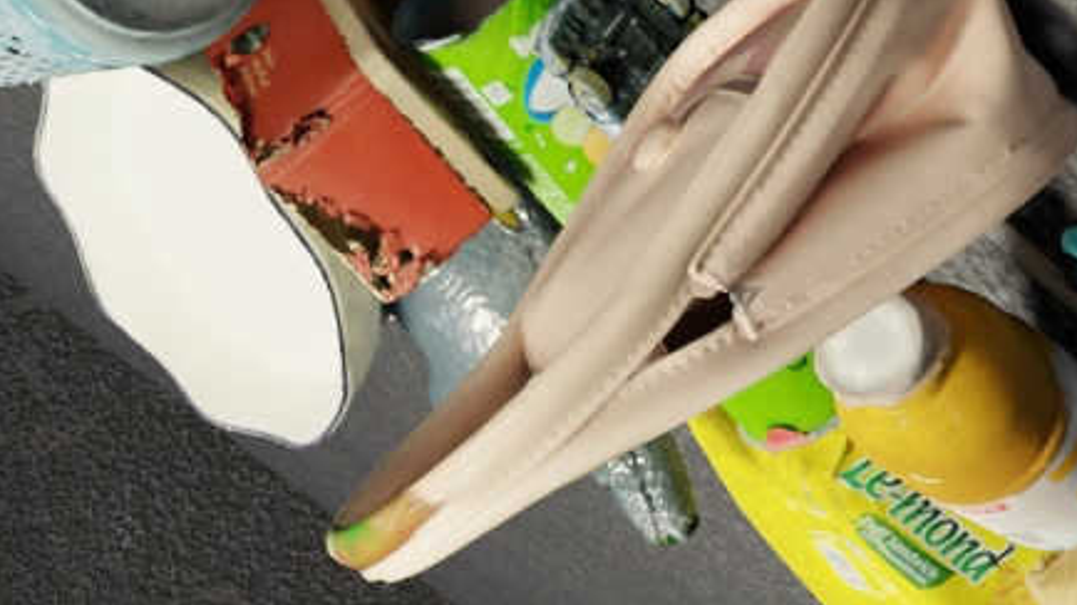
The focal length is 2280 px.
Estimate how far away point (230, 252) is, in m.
1.008
